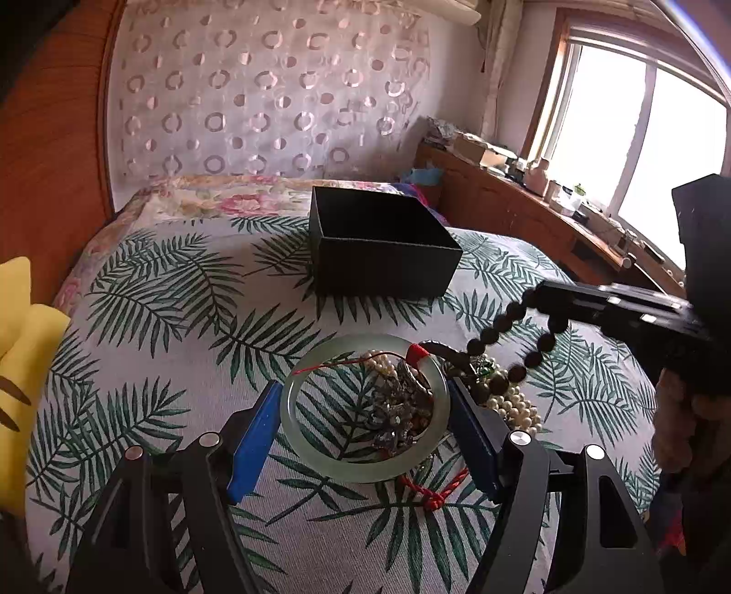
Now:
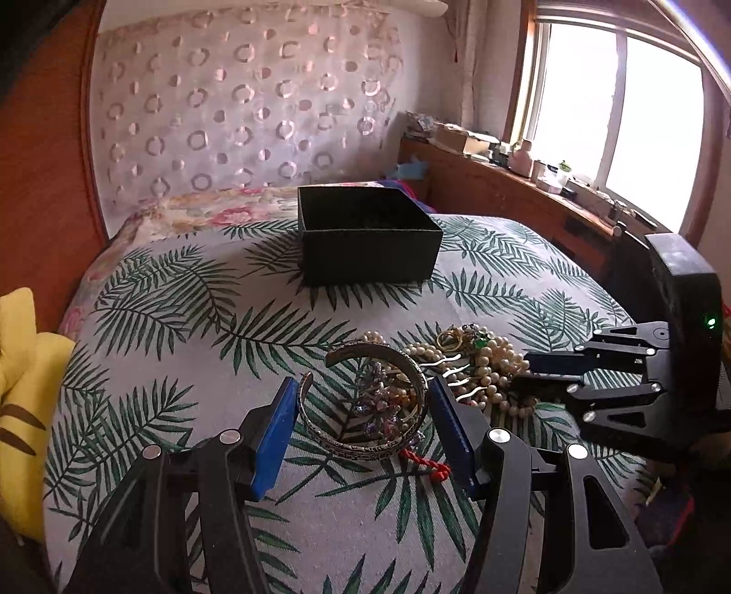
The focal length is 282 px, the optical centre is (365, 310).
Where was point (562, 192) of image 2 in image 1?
[574, 215]
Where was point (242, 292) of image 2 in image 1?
[245, 291]
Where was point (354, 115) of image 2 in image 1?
[375, 114]
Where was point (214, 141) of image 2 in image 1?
[231, 124]
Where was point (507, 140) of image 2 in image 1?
[525, 157]
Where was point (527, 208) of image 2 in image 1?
[537, 227]
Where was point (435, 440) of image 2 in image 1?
[433, 471]
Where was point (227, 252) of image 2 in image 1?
[233, 246]
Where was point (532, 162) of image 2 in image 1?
[548, 182]
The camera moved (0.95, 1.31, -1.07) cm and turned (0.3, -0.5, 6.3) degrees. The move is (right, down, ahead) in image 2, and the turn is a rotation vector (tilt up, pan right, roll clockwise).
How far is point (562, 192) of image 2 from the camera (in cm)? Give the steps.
In image 1: (574, 215)
Lens distortion: too large to triangulate
Depth ≈ 122.4 cm
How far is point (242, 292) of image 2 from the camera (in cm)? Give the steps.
In image 1: (245, 291)
Lens distortion: too large to triangulate
Depth ≈ 23.8 cm
